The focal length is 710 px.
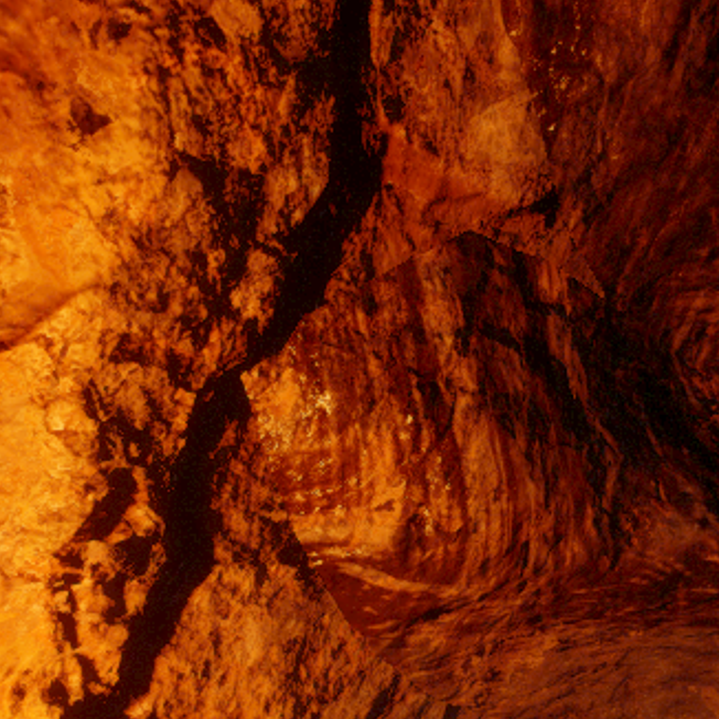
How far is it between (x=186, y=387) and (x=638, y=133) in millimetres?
1047

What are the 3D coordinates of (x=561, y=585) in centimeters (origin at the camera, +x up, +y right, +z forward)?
(-58, 51, 172)

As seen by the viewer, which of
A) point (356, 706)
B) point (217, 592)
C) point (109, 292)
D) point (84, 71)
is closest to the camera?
point (84, 71)

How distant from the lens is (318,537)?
4.80ft

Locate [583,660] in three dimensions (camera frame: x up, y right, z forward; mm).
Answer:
(-934, 694, 2052)

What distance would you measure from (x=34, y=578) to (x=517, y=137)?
47.1 inches

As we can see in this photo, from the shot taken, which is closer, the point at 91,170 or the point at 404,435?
the point at 91,170

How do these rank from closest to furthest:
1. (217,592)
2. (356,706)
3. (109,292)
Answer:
(109,292) < (217,592) < (356,706)

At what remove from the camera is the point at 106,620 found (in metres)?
1.24

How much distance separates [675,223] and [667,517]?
70 cm

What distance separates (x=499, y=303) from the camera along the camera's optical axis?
154 cm

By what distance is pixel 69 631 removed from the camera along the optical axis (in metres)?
1.20

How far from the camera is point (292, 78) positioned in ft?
3.59

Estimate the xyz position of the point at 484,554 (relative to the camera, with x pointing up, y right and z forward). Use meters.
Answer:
(-0.45, 0.29, 1.57)

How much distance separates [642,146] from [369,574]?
1.08 m

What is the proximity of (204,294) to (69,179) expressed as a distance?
0.26 m

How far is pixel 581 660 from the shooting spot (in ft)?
6.73

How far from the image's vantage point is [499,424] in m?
1.52

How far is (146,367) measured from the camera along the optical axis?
1.12 meters

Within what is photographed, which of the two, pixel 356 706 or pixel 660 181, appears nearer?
pixel 660 181

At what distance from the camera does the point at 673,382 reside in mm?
1930

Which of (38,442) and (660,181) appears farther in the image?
(660,181)

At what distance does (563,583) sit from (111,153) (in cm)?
139
